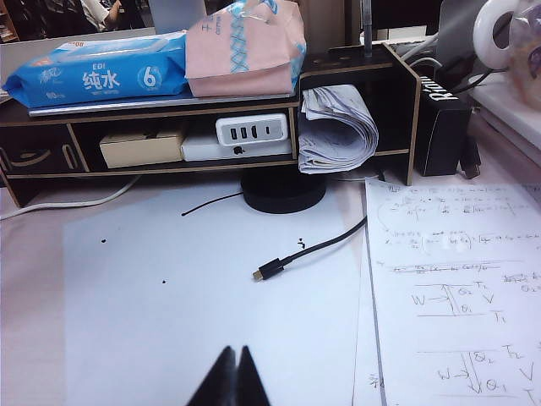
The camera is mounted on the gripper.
In this picture, how far from the camera is the spot at x=292, y=194?
41.0 cm
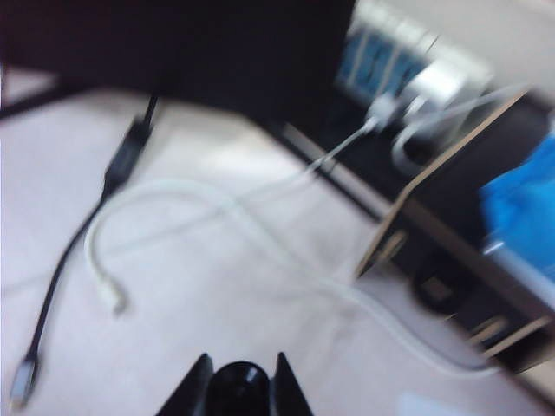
In this picture, how far from the camera is the spot at x=316, y=34?
31.0 cm
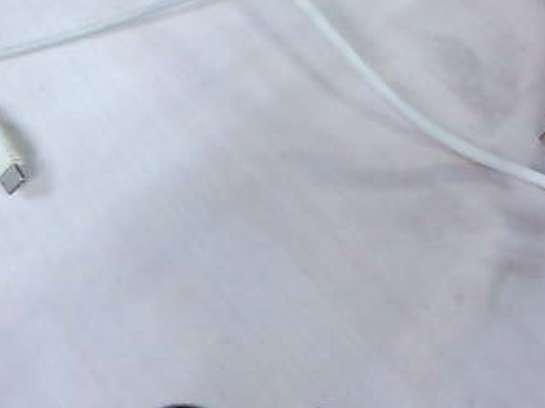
In this picture, how far from the camera is the spot at x=7, y=402?
22.5 cm
